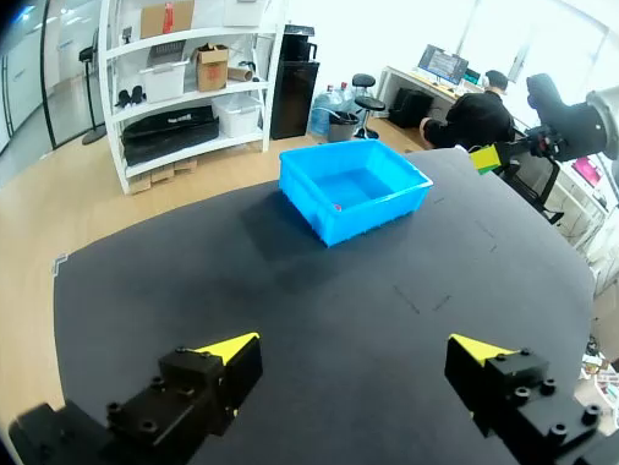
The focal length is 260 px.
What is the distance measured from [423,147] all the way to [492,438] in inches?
105.69

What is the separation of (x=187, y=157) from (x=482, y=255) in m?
1.77

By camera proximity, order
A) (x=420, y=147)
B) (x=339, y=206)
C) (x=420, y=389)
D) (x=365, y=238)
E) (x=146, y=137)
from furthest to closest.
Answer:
(x=420, y=147) → (x=146, y=137) → (x=339, y=206) → (x=365, y=238) → (x=420, y=389)

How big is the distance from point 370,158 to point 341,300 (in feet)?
1.10

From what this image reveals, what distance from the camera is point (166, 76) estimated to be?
3.601ft

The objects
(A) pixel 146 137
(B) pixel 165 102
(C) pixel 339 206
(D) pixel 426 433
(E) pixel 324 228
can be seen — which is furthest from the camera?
(A) pixel 146 137

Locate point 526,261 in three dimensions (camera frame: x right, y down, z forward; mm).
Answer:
(473, 59, 416)

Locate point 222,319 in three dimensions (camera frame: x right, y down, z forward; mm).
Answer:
(-107, 101, 283)

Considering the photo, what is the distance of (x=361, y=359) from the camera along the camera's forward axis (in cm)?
26.4

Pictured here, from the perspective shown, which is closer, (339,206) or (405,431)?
(405,431)

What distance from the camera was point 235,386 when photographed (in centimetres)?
8.0

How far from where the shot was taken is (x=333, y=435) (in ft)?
0.66

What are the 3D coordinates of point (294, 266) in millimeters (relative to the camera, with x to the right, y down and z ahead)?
(-21, 45, 350)

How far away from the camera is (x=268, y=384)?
236 mm

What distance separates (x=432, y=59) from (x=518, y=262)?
2.94 meters

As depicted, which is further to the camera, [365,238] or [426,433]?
[365,238]

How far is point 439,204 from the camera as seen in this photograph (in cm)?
50.0

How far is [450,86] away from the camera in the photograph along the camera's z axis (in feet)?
7.59

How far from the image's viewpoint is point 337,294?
326 mm

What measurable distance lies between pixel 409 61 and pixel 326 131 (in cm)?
146.9

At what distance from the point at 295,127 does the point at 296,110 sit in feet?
0.53

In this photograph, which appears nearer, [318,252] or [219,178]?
[318,252]

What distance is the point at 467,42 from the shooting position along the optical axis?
2.14 metres
